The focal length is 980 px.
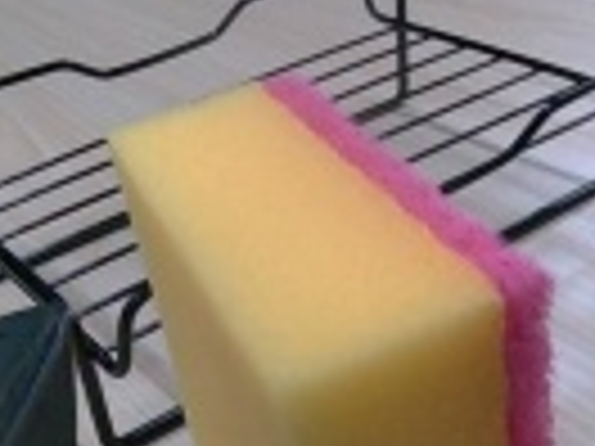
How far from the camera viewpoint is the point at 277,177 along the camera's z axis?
126mm

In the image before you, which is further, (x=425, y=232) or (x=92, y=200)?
(x=92, y=200)

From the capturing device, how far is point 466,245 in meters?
0.107

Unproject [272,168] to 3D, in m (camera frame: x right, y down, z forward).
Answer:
(-0.003, -0.007, 0.128)

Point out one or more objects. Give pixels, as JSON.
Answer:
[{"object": "black wire rack", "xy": [403, 24]}]

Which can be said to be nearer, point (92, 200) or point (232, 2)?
point (92, 200)

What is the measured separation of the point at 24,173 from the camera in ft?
1.271

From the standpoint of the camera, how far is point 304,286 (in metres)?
0.105

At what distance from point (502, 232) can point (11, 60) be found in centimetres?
30.2

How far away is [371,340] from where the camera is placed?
97mm

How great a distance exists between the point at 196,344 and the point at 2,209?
0.251 metres

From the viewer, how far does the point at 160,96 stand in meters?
0.444

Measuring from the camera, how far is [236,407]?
0.117 m

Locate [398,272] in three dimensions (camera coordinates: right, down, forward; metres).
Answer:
(0.011, 0.005, 0.104)

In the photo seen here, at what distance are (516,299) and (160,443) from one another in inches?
6.43

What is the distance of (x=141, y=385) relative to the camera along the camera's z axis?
0.266m

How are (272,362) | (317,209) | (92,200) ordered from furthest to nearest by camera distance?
(92,200)
(317,209)
(272,362)

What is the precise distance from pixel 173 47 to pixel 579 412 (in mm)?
298
